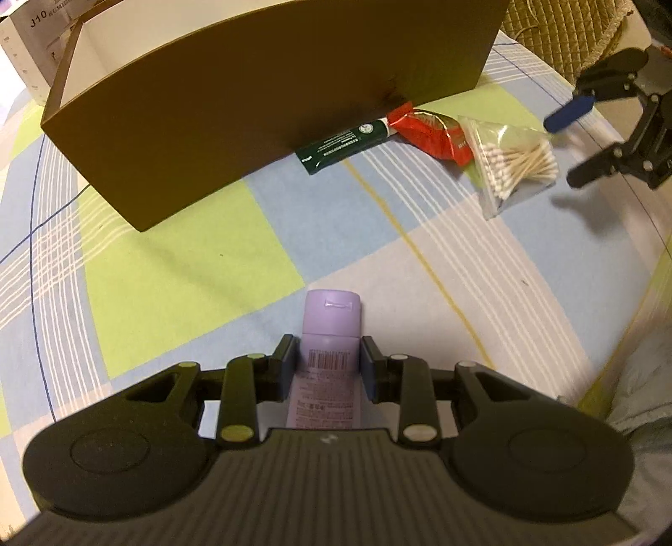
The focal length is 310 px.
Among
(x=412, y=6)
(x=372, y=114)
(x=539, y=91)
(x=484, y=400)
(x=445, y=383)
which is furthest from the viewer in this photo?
(x=539, y=91)

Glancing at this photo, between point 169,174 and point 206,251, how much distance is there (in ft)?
0.18

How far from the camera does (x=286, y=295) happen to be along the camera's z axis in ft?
0.59

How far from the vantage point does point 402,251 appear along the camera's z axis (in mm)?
192

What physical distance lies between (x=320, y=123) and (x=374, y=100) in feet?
0.16

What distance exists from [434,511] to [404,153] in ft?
0.74

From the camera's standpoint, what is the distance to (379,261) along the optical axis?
18.9cm

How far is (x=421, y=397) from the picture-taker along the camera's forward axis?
0.07 m

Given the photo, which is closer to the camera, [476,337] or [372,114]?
[476,337]

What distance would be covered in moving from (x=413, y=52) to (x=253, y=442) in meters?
0.24

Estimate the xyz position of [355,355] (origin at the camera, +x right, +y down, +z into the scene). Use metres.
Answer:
(0.012, 0.041, 0.143)

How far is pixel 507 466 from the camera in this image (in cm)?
4.5

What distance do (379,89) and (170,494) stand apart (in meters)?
0.25

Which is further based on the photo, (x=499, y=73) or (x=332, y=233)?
(x=499, y=73)

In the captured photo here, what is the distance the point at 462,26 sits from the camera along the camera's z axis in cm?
17.1

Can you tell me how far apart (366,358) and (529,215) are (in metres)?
0.18

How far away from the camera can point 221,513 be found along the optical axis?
1.45 inches

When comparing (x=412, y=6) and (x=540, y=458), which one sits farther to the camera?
(x=412, y=6)

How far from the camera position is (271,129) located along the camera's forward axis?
0.617ft

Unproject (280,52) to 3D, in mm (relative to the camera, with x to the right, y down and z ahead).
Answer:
(-27, -116, 139)

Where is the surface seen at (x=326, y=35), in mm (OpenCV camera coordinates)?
(-2, -131, 141)

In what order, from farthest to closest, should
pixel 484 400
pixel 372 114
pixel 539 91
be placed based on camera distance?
pixel 539 91
pixel 372 114
pixel 484 400

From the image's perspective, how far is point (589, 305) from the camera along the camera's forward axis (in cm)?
17.7
